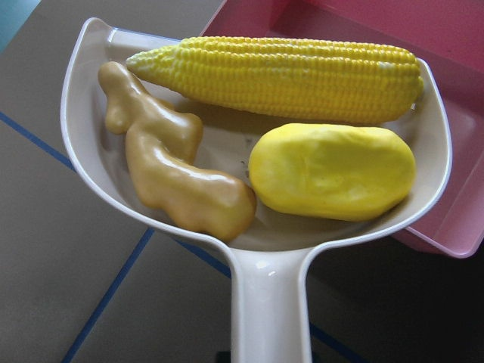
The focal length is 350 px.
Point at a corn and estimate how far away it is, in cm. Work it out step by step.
Pixel: (298, 79)
Edges: (129, 68), (422, 86)
Apparent span = sqrt((422 - 129)^2 + (86 - 68)^2) = 294 px
Actual span ≈ 17.8 cm
Distance = focal length * actual span / apparent span = 350 * 17.8 / 294 = 21.2 cm
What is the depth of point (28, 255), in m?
0.48
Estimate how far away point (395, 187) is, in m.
0.19
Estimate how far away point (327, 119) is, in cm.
21.7
